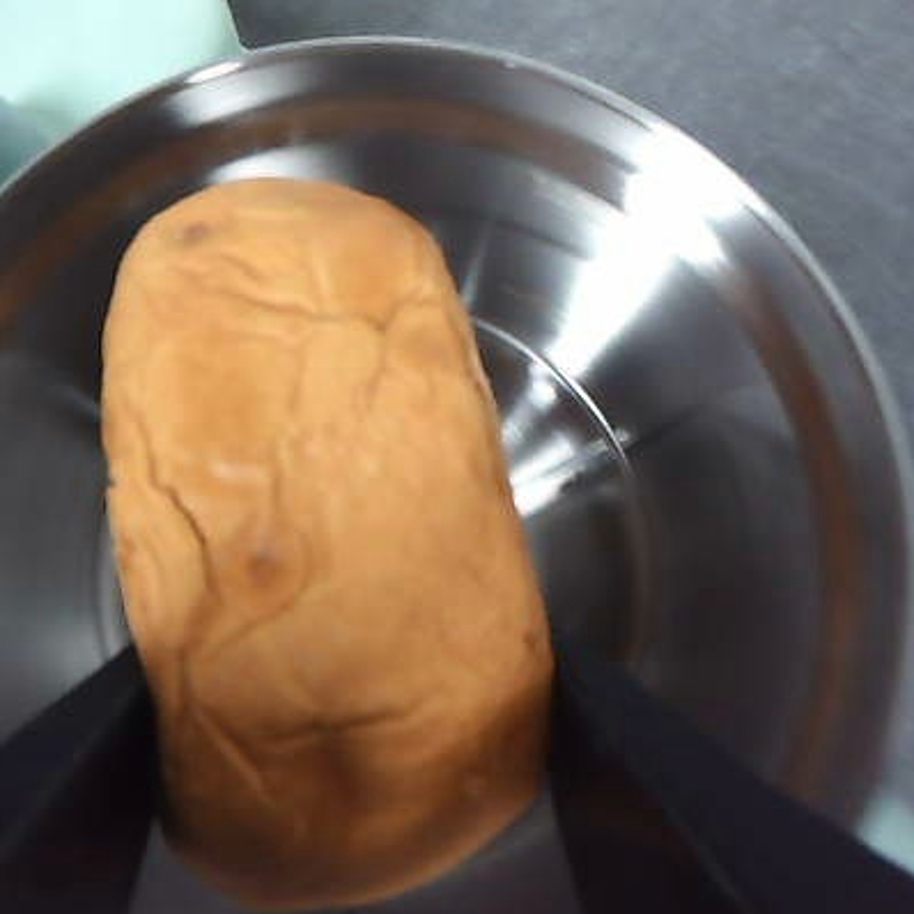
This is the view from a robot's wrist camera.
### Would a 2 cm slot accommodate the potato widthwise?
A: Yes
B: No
B

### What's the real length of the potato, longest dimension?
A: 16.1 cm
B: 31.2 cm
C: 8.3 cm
C

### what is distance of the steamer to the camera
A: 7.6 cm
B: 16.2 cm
B

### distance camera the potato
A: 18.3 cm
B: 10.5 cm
B

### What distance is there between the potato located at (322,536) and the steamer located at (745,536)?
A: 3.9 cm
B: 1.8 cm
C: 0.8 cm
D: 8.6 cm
D

